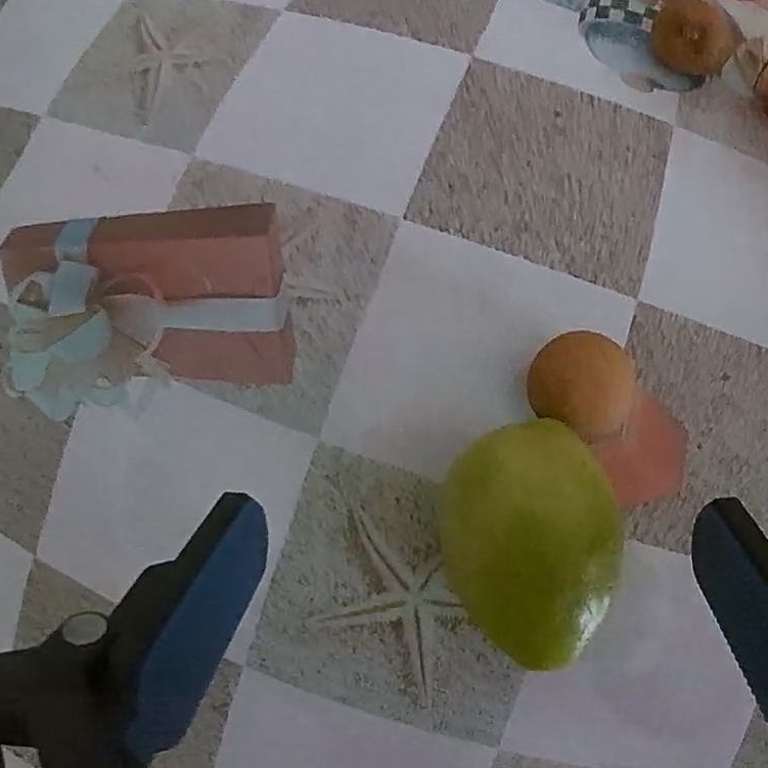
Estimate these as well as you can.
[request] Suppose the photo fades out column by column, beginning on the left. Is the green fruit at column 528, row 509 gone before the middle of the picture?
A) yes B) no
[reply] B
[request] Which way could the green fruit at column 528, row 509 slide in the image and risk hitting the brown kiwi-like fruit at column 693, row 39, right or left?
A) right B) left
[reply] A
